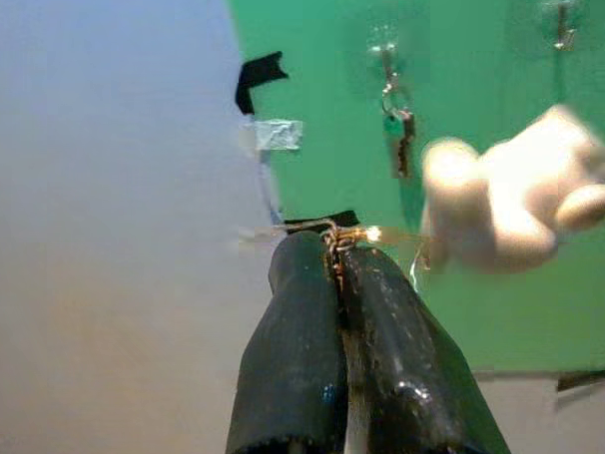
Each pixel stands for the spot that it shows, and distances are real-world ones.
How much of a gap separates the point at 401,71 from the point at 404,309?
258 mm

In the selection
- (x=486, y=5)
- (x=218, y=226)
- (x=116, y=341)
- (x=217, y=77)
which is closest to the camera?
(x=486, y=5)

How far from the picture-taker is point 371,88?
0.968ft

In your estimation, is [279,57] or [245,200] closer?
[279,57]

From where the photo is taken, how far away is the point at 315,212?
35.9 cm

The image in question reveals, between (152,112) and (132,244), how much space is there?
154 millimetres

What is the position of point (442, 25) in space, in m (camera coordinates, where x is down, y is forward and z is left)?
(-0.135, 0.267, -0.094)

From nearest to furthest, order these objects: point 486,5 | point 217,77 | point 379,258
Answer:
point 379,258 < point 486,5 < point 217,77

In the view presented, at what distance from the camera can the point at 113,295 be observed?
478 millimetres

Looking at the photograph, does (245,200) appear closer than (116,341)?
Yes

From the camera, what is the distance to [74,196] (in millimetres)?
416

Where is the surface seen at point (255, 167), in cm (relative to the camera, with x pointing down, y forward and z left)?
(-5.2, 35.3, 4.2)

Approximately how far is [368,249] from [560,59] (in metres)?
0.264

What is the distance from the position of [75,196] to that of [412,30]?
0.357m

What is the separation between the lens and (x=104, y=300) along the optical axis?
1.594 ft

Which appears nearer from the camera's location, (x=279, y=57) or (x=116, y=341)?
(x=279, y=57)

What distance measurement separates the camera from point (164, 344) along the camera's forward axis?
0.503 meters

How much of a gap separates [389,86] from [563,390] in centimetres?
34.7

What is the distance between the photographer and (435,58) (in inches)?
10.91

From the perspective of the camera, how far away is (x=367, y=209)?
13.59 inches

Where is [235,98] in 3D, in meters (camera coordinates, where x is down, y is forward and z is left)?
(-0.104, 0.325, 0.055)

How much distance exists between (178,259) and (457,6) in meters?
0.339

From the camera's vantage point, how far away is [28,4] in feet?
1.073
